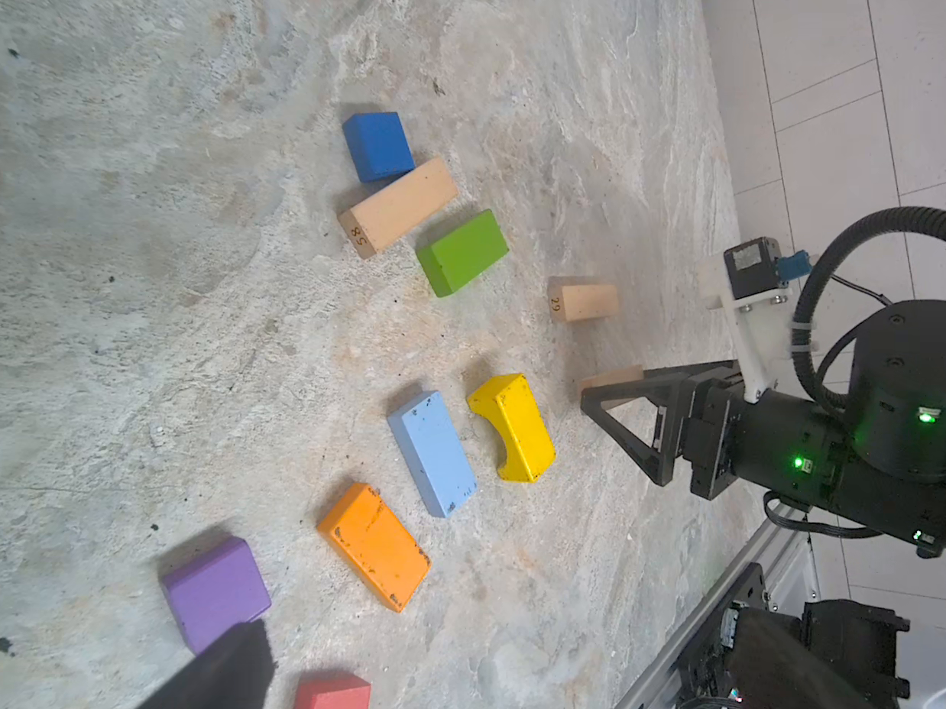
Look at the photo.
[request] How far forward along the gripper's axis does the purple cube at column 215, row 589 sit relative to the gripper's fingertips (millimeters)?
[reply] Looks like 80 mm.
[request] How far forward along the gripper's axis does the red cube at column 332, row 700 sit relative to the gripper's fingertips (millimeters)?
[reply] Looks like 79 mm.
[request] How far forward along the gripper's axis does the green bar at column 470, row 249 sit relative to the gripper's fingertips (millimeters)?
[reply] Looks like 251 mm.
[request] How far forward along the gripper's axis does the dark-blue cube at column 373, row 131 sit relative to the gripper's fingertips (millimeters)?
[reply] Looks like 237 mm.
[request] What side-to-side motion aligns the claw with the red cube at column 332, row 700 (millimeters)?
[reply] My estimate is 74 mm to the left.
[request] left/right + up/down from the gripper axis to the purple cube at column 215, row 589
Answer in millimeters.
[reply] Move 110 mm to the left and 77 mm down.
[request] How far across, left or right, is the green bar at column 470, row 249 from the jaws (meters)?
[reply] About 0.017 m to the left, I think.
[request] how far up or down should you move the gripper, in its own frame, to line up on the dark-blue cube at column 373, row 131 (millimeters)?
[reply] Move the gripper 65 mm up.
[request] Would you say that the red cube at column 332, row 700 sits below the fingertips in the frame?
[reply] Yes.
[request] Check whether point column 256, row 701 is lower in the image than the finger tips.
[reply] Yes.
